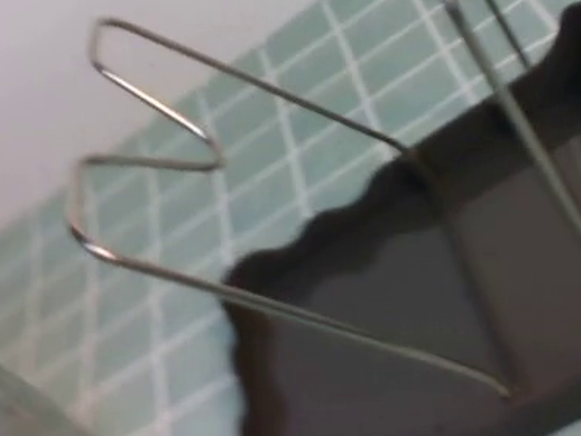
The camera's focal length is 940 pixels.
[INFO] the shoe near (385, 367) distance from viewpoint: Shoe not found
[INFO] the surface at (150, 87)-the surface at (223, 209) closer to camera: The surface at (223, 209)
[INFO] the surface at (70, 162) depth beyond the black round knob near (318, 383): Not in frame
